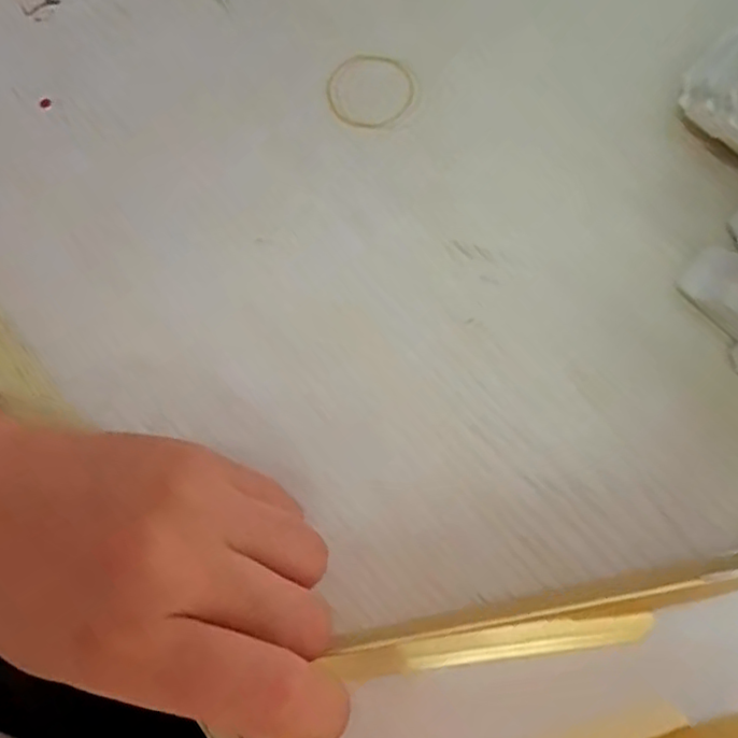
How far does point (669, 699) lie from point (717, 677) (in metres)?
0.01

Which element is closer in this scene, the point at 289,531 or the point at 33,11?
the point at 289,531

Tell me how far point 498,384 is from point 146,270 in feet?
0.44

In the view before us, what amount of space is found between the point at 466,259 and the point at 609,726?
0.503ft

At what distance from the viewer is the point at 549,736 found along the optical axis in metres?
0.19

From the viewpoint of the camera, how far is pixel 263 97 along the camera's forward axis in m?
0.27

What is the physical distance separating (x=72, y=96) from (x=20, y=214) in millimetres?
56

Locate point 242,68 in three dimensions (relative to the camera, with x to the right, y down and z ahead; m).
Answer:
(-0.053, -0.125, 0.282)

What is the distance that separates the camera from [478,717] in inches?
7.64

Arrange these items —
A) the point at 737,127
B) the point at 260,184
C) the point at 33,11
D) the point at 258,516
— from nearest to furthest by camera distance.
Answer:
the point at 258,516, the point at 737,127, the point at 260,184, the point at 33,11

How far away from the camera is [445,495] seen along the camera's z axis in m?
0.22

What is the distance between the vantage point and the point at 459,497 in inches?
8.50

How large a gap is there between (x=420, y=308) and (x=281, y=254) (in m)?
0.06

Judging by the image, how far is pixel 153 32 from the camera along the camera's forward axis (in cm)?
29.2

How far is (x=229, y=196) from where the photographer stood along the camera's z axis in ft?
0.84

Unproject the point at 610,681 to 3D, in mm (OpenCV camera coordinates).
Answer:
(69, 89, 193)

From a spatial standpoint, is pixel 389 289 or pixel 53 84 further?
pixel 53 84

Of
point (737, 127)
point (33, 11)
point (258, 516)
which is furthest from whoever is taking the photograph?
point (33, 11)

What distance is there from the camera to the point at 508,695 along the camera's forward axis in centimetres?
19.6

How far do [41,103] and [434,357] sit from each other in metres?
0.19

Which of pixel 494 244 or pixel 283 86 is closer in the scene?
pixel 494 244

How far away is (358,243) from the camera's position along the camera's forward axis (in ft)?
0.81

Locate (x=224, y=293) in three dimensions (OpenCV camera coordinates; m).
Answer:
(-0.052, -0.027, 0.244)
